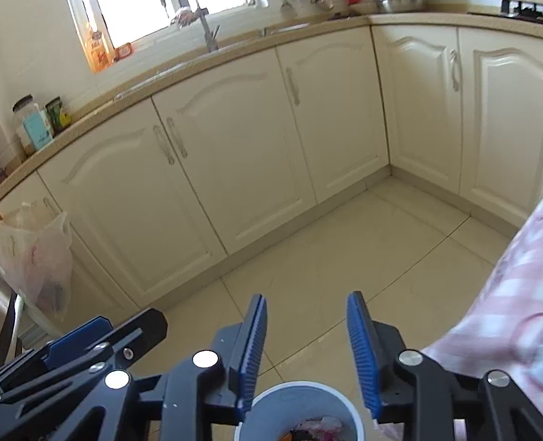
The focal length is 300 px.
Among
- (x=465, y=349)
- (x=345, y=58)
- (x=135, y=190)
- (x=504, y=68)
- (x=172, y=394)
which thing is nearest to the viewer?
(x=172, y=394)

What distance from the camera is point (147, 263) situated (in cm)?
100.6

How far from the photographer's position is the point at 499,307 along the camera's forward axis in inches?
4.31

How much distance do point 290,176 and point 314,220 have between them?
258mm

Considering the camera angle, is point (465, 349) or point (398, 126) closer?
point (465, 349)

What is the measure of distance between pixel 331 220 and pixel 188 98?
75.9 cm

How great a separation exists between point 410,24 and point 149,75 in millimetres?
1106

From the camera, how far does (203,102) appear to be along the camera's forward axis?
845 mm

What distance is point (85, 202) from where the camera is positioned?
0.81 m

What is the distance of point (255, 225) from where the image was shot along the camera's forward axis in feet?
3.76

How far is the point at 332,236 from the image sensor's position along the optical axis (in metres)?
1.18

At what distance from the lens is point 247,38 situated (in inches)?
49.80

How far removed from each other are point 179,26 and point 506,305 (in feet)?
5.05

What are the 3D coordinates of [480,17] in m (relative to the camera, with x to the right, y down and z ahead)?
(0.563, -0.586, 0.537)

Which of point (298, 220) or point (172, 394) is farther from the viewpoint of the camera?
point (298, 220)

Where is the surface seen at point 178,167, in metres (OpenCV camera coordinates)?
(-0.295, -0.168, 0.907)

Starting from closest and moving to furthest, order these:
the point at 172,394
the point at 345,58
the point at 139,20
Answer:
the point at 172,394 < the point at 345,58 < the point at 139,20

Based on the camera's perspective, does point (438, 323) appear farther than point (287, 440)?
Yes

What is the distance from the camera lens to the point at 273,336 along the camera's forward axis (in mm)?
907

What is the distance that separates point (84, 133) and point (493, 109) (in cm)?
122.1

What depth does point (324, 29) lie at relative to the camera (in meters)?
0.88

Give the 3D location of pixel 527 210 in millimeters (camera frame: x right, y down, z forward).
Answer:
(843, -40, 723)

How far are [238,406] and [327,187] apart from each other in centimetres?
119.7
